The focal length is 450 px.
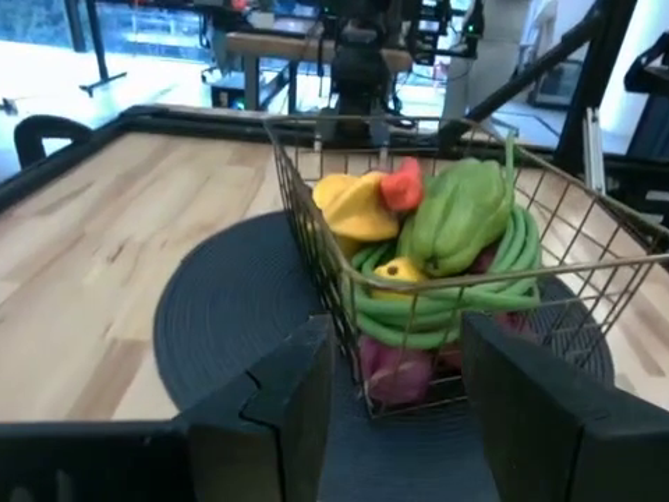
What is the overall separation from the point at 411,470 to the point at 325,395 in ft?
0.674

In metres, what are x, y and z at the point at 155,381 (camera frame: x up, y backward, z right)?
(-0.089, -0.310, -0.121)

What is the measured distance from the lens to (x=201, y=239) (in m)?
0.476

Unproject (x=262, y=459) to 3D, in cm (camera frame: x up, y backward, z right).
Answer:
(-2.4, -5.2, -0.8)

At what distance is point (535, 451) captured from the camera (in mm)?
68

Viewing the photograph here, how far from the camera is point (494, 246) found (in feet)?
1.008

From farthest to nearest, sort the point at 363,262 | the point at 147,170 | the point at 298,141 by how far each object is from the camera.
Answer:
the point at 298,141
the point at 147,170
the point at 363,262

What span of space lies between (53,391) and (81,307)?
0.287 ft

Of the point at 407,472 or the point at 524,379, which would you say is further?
the point at 407,472

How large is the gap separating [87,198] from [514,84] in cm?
62.2

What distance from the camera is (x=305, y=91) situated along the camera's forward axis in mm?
3414

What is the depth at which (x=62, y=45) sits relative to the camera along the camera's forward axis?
4536mm

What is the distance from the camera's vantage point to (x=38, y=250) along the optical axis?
437 millimetres

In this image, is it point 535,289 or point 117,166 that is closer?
point 535,289

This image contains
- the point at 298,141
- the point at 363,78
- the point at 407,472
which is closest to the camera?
the point at 407,472

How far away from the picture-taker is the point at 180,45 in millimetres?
4590

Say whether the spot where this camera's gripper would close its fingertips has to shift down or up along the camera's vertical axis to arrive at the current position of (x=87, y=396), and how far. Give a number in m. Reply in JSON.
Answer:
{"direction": "down", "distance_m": 0.075}

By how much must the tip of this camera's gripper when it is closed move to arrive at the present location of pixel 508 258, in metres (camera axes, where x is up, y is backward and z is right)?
(0.015, -0.175, 0.096)

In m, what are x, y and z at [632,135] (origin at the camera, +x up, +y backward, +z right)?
(0.945, -3.584, 2.446)

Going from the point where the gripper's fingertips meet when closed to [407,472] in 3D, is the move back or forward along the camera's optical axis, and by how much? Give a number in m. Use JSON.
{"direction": "forward", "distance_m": 0.152}

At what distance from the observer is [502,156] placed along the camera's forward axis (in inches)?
29.55

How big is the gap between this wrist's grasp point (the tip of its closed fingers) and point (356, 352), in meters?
0.167

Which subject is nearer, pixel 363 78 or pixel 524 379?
pixel 524 379

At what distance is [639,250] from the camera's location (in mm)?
525

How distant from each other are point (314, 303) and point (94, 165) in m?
0.418

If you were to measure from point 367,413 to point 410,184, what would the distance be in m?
0.170

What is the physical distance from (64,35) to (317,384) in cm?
554.7
